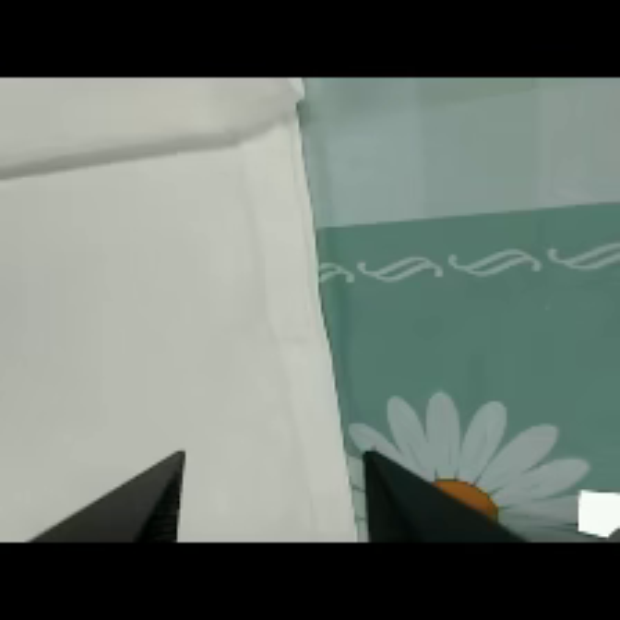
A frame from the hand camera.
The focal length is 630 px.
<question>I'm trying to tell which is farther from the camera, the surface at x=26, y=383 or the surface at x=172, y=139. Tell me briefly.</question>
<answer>The surface at x=26, y=383, it's more distant.</answer>
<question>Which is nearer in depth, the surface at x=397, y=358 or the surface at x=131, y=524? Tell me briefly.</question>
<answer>Closer: the surface at x=131, y=524</answer>
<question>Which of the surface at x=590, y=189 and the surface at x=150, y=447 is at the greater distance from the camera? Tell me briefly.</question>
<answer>I'd go with the surface at x=150, y=447.</answer>
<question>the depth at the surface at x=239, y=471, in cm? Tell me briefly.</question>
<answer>I'd say 31.7cm.</answer>
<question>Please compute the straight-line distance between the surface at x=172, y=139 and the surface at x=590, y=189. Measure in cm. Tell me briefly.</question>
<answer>Roughly 16.2cm in a straight line.</answer>
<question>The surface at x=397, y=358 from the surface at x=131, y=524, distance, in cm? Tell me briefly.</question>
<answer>Around 15.9cm, point to point.</answer>
